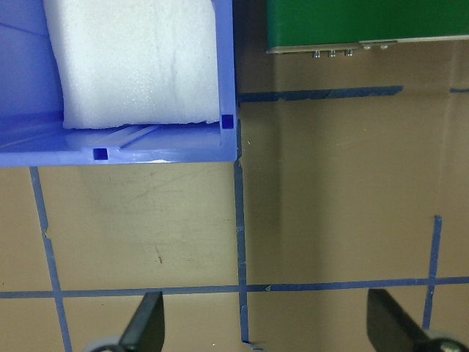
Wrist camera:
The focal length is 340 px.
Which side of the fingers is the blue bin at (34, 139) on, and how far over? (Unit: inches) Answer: left by 7.7 inches
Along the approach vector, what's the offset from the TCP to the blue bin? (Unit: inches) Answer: 6.0 inches
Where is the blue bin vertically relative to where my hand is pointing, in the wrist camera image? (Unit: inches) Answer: up by 2.9 inches
